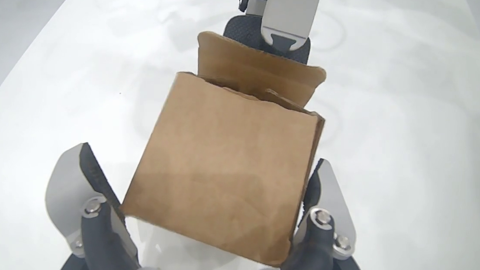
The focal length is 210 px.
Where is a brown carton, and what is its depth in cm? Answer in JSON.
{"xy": [222, 173], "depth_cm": 10.1}
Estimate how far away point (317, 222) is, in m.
0.081
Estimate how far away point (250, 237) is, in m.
0.093
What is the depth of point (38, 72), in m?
0.214
